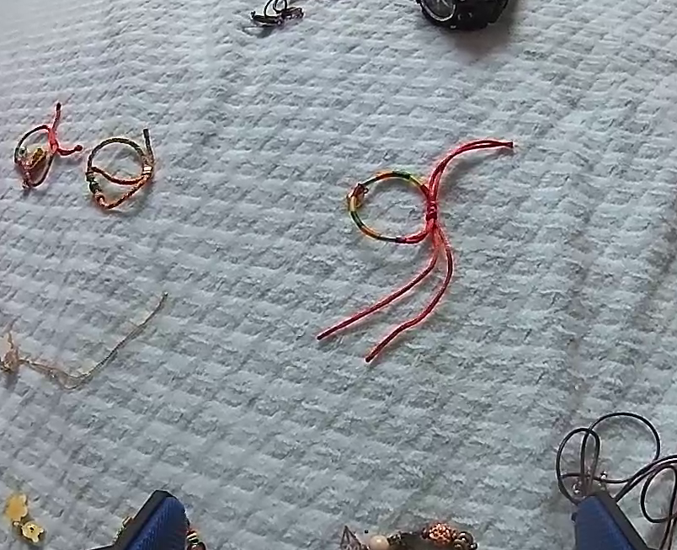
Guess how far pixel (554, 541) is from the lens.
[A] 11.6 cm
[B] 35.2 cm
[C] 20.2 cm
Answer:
[C]
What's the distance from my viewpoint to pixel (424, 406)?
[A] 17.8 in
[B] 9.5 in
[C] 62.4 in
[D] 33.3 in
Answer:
[B]
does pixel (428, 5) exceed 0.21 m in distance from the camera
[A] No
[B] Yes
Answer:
[B]
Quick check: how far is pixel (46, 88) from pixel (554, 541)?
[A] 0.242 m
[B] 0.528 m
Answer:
[B]
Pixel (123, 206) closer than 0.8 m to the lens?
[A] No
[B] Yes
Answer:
[B]
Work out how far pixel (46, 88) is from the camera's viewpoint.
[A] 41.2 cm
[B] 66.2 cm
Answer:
[A]
